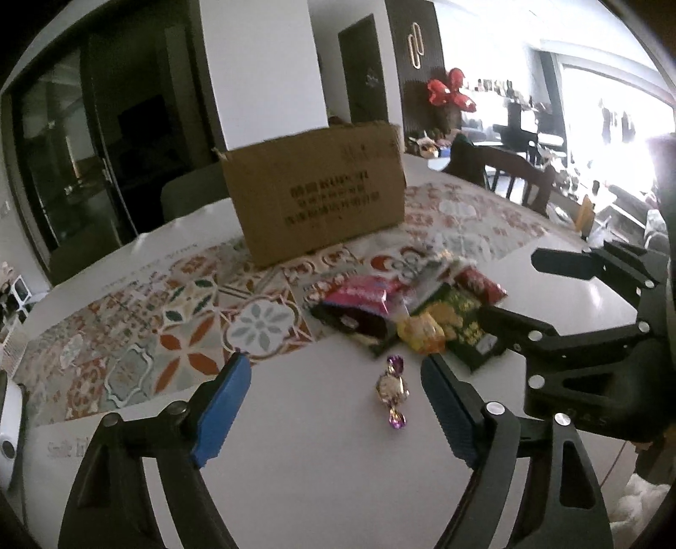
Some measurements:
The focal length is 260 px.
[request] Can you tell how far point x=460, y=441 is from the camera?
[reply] The depth is 6.7 cm.
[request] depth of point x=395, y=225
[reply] Around 38.4 cm.
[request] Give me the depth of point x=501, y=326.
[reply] It's 11.5 cm away.
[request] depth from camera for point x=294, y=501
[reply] 12.6 cm, roughly.
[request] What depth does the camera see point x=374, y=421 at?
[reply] Maybe 16.7 cm.
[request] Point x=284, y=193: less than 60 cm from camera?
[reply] yes
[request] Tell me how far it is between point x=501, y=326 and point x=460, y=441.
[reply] Somewhere around 7.4 cm.
